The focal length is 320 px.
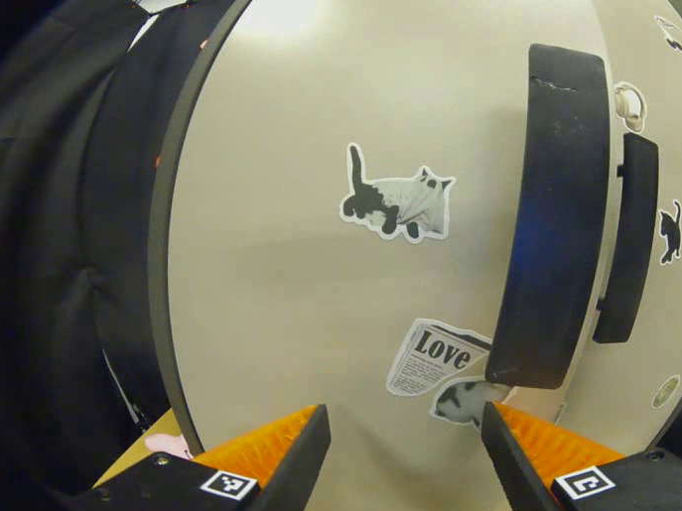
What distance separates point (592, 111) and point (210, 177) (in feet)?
0.620

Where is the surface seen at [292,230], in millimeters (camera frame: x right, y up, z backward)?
(-25, 14, -160)

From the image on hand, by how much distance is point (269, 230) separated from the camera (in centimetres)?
16.4

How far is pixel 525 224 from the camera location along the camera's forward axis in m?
0.091

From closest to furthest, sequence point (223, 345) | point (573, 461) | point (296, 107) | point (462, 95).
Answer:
1. point (573, 461)
2. point (462, 95)
3. point (296, 107)
4. point (223, 345)

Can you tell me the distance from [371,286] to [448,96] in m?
0.112

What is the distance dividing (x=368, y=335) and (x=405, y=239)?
5.9 centimetres

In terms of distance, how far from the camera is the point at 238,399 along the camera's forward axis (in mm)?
191

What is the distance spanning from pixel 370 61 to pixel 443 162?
7.6 centimetres

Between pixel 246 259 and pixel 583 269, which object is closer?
pixel 583 269

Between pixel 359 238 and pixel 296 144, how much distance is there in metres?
0.065

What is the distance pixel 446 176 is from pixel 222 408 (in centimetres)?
22.6

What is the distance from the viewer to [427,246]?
142 millimetres

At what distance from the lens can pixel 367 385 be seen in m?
0.162

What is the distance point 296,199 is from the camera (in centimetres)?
15.8

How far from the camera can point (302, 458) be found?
10.3 cm

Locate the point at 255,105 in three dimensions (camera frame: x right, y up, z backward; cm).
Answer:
(-5.3, 9.6, -16.0)

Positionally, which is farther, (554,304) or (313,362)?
(313,362)

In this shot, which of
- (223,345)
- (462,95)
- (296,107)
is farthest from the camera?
(223,345)

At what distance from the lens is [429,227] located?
0.140 meters

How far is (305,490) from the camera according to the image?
95mm

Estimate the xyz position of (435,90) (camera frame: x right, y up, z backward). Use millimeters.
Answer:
(42, 92, -131)

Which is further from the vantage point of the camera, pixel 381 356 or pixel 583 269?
pixel 381 356
